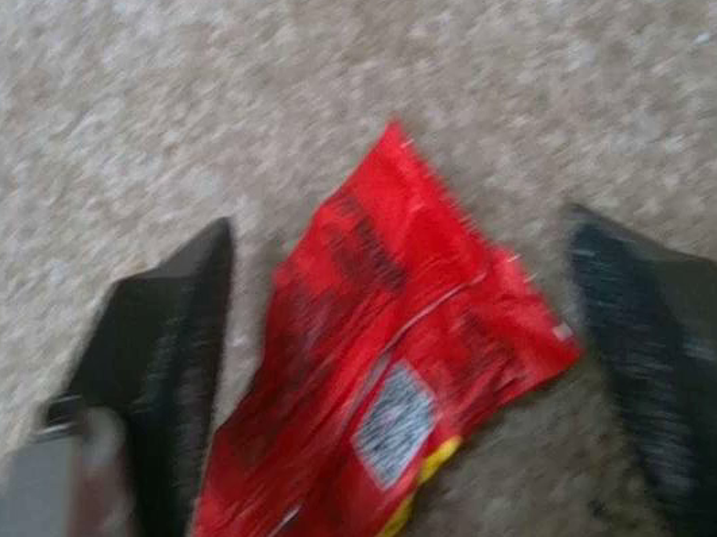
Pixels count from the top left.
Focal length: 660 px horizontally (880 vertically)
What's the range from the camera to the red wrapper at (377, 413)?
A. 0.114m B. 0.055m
A

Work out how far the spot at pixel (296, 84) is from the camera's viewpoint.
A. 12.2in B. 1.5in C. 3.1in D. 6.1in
D

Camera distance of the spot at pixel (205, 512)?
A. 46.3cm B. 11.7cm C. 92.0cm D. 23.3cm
B

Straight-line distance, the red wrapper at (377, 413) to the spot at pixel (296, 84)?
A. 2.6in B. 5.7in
A

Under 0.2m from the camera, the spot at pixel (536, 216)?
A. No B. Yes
B

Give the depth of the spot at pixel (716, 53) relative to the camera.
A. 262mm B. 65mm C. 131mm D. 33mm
C

